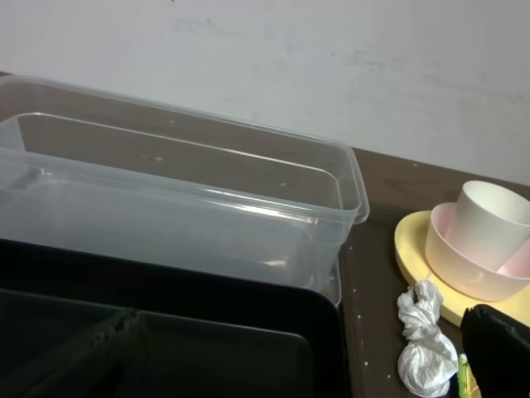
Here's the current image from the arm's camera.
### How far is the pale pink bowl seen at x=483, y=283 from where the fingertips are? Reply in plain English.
Distance from the fingertips to the pale pink bowl seen at x=483, y=283: 29.6 cm.

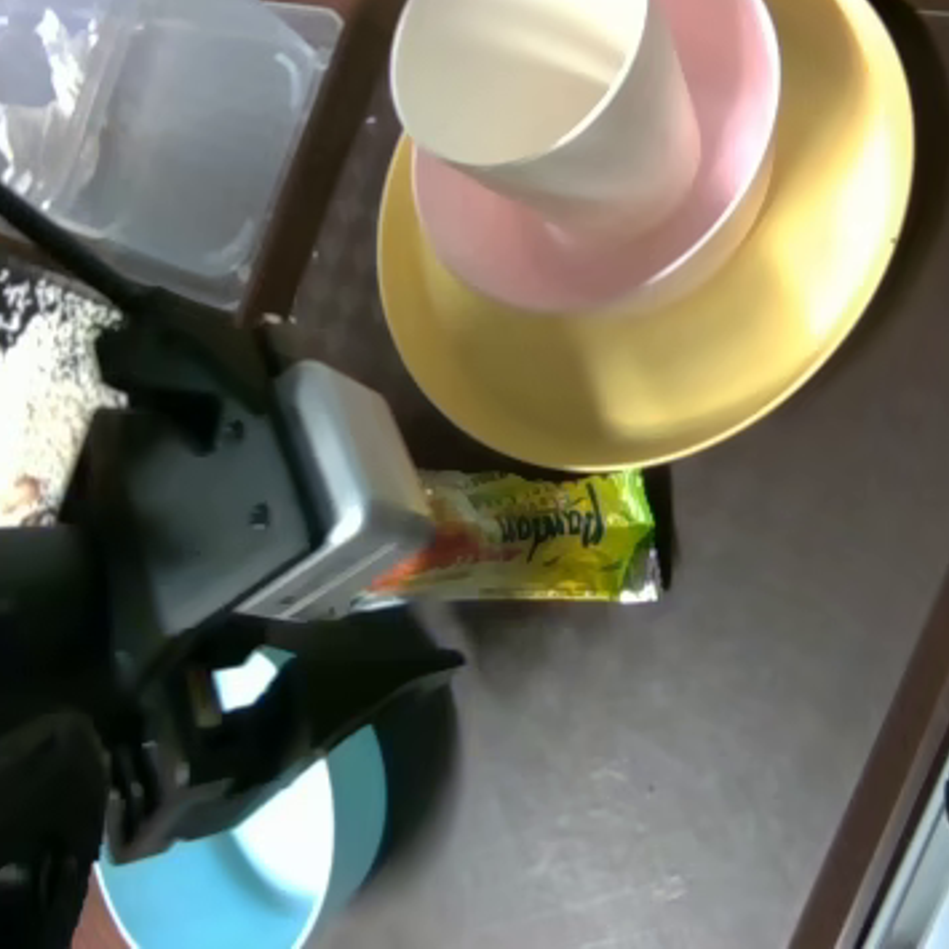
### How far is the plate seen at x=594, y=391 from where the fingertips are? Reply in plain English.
Distance from the fingertips to the plate seen at x=594, y=391: 21.2 cm.

